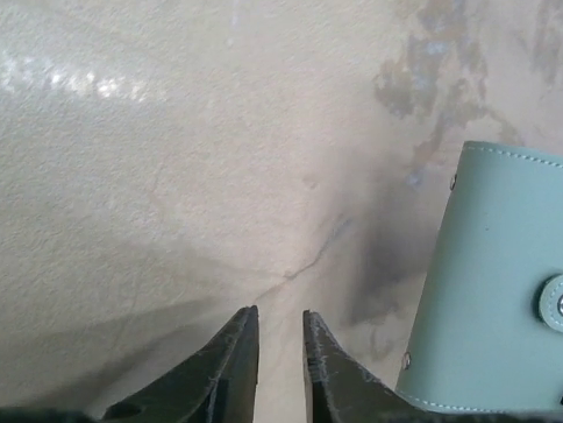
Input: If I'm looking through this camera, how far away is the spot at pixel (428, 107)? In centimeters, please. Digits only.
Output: 24.2
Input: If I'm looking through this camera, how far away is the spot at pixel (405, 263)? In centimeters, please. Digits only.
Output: 25.1
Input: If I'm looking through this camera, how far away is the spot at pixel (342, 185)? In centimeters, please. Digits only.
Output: 20.0
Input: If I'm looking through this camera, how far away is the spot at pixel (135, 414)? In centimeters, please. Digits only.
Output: 6.8
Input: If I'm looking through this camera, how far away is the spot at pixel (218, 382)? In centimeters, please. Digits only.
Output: 8.4
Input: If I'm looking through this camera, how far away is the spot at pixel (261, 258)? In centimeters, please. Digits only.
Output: 17.1
